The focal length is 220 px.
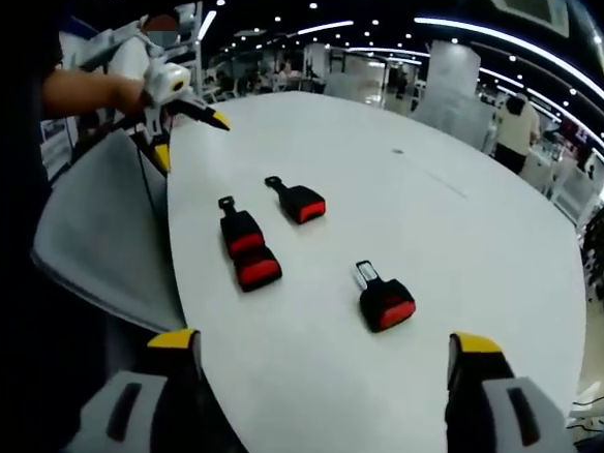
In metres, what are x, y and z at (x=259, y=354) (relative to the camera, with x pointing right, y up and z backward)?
(-0.044, -0.125, -0.188)

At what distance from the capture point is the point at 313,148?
0.572m

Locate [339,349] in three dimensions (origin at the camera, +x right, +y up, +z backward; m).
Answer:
(0.037, -0.122, -0.191)

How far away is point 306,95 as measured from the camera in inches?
56.91

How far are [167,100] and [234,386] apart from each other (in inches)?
16.42

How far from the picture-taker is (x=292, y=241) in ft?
1.003

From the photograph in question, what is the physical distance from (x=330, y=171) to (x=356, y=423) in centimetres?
44.8

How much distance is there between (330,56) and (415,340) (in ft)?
16.939

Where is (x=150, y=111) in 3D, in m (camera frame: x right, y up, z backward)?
(-0.254, 0.196, -0.262)

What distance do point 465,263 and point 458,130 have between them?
1.347 m

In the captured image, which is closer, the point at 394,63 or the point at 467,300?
the point at 467,300

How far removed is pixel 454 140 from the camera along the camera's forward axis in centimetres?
82.1

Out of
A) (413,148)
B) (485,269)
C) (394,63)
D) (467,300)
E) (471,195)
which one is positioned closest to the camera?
(467,300)

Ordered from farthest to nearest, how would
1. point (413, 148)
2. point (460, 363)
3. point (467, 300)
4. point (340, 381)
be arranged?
1. point (413, 148)
2. point (467, 300)
3. point (340, 381)
4. point (460, 363)

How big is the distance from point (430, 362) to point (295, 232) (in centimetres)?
24.9

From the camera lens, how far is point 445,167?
1.763 ft

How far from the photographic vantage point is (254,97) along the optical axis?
4.851 ft

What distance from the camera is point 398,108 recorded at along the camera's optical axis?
3390 mm

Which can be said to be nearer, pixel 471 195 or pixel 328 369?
pixel 328 369

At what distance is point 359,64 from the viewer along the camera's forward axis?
3.607 m

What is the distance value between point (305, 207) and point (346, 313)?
0.537 ft

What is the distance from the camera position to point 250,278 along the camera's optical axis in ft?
0.747

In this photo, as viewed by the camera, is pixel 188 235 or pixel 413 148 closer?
pixel 188 235
